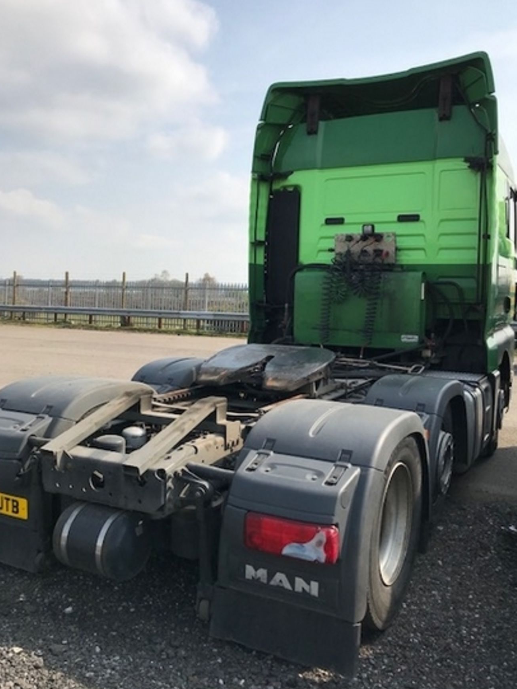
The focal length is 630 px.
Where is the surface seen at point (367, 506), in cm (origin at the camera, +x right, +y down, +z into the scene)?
(45, 66, 261)

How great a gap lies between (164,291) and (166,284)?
328 mm

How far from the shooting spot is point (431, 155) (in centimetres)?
557

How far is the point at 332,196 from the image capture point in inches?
232

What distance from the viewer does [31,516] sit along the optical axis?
10.5ft

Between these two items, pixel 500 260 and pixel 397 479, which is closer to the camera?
pixel 397 479

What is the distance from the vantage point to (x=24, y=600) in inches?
129

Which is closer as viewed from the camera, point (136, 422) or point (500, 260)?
point (136, 422)

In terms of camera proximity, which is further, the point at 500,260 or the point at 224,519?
the point at 500,260

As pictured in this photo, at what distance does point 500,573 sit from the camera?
375 cm

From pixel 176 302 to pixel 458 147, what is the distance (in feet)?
70.3

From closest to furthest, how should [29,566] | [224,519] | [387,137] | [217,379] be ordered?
[224,519]
[29,566]
[217,379]
[387,137]

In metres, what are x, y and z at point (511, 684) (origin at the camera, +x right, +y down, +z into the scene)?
(1.07, 1.43, 2.69)

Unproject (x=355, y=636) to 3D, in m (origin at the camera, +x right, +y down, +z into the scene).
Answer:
(0.39, 1.17, 2.55)

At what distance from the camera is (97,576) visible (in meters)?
3.44

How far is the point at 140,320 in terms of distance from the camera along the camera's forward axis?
25577mm

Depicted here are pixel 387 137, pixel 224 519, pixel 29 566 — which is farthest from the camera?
pixel 387 137

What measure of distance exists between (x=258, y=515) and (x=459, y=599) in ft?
4.93

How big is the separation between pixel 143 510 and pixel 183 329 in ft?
67.6

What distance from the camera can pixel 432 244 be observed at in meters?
5.54

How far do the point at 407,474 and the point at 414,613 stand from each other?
0.71m

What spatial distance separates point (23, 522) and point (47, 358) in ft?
35.0

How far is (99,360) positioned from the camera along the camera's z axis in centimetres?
1318
